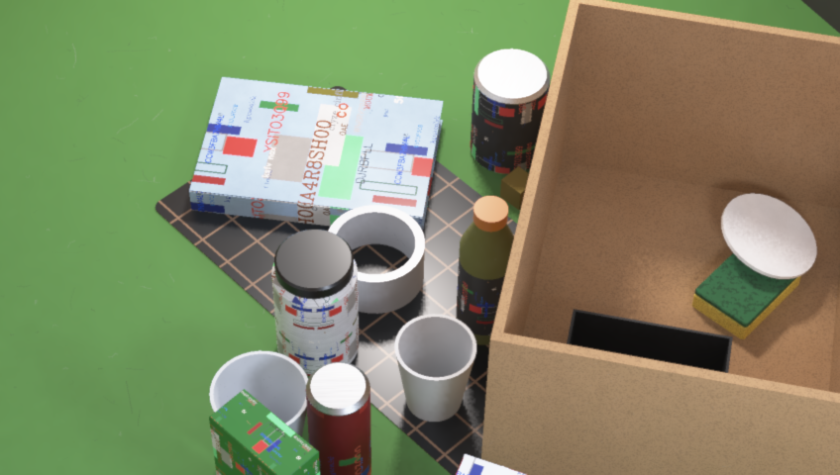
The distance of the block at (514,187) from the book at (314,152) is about 0.20 meters.
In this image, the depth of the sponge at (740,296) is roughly 1.68 meters.
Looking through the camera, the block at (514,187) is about 1.77 meters away.
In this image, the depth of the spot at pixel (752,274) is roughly 1.69 meters.
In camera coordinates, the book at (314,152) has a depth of 1.78 meters.
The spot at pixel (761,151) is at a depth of 1.74 meters.
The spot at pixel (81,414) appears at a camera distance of 1.62 meters.
